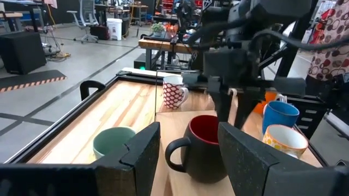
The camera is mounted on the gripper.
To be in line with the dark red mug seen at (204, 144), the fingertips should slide 3.7 centimetres right.
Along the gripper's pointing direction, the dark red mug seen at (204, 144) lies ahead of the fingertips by 14.9 centimetres.
